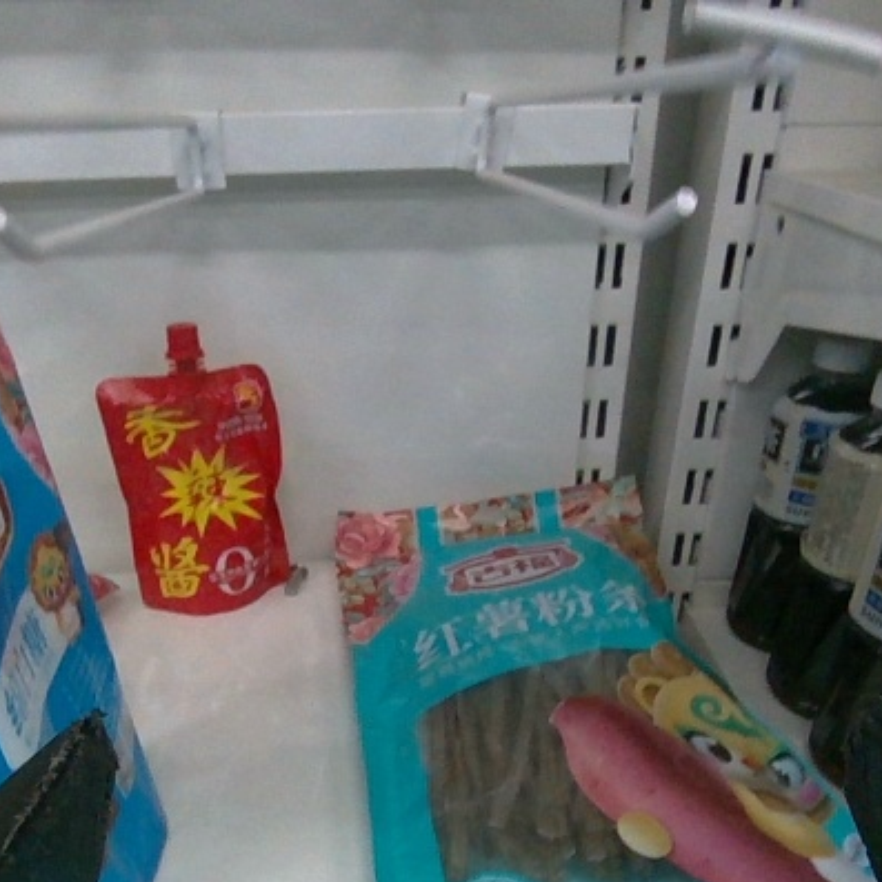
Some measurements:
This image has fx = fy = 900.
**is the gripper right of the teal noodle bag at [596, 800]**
no

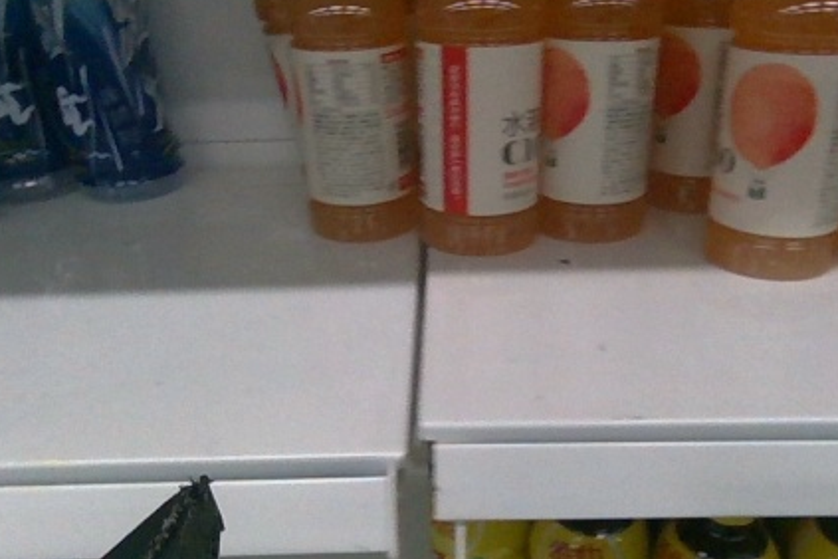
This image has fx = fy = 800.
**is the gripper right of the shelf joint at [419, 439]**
yes

